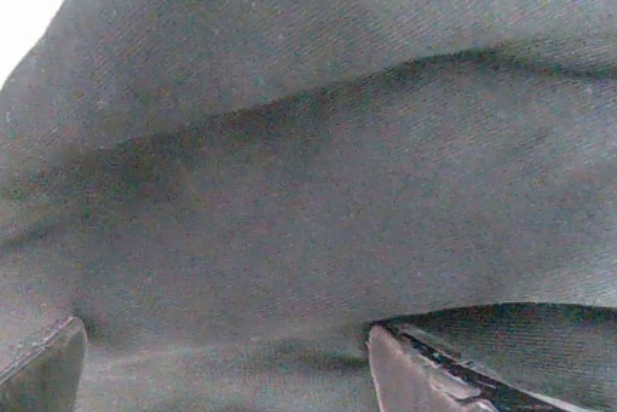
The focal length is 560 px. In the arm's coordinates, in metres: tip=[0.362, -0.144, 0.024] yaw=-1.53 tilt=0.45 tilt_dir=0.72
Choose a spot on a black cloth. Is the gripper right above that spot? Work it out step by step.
Black cloth: at (278, 136)
Going straight down, the gripper lands at: (229, 334)
Error right in the image ~ 0.009 m
Error up in the image ~ 0.054 m
Image right, in the arm's axes = (cos(yaw), sin(yaw)) = (cos(-1.53), sin(-1.53)) = (0.041, -0.999)
Image up, in the arm's axes = (-sin(yaw), cos(yaw)) = (0.999, 0.041)
Move = error right * image right + error up * image up = 0.009 * (0.041, -0.999) + 0.054 * (0.999, 0.041) = (0.054, -0.007) m
Target = tip + move = (0.362, -0.144) + (0.054, -0.007) = (0.416, -0.151) m
Length of the move = sqrt(0.054**2 + (-0.007)**2) = 0.054 m
Lined up (within 0.02 m)? 0.054 >= 0.02, so no
